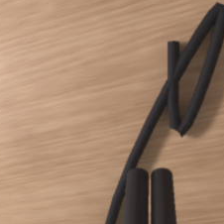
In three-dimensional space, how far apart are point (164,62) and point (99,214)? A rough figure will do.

Approx. 11 cm.

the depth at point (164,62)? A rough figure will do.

Approx. 17 cm.

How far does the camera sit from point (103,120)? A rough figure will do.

Approx. 19 cm.

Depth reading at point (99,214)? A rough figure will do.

Approx. 19 cm.

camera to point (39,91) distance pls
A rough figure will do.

Approx. 20 cm.

